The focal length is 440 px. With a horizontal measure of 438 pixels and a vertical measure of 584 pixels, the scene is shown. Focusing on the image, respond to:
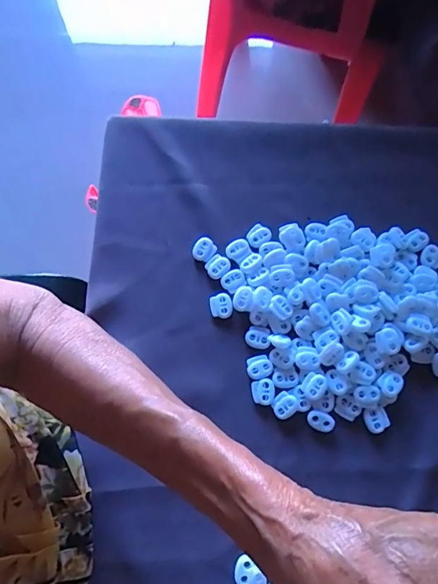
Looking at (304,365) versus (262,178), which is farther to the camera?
(262,178)

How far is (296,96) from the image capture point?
112.7cm

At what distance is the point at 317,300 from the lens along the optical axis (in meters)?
0.38

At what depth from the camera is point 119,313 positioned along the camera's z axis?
392mm

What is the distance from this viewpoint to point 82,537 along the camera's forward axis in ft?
1.08

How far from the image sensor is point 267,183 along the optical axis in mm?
419

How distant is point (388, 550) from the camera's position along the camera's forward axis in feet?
0.53

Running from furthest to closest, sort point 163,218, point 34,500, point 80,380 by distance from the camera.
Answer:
point 163,218 → point 34,500 → point 80,380

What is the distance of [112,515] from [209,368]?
0.14 metres

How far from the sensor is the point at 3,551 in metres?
0.26

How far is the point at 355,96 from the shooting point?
76.0 centimetres

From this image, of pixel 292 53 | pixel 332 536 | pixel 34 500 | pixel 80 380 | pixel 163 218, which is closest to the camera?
pixel 332 536

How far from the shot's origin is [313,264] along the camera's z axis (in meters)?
0.40

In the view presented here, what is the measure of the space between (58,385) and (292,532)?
0.509ft

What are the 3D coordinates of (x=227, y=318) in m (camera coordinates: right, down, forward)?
(0.007, 0.024, 0.389)

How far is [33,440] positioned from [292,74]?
1.01 metres

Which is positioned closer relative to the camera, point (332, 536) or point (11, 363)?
point (332, 536)

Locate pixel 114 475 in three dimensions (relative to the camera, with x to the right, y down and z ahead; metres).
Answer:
(-0.085, 0.150, 0.356)

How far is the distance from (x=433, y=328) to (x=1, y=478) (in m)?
0.34

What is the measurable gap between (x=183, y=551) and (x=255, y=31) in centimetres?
75.8

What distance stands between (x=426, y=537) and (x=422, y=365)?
23.7 cm

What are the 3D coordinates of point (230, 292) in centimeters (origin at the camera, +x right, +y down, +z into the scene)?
(1.1, 0.0, 39.6)
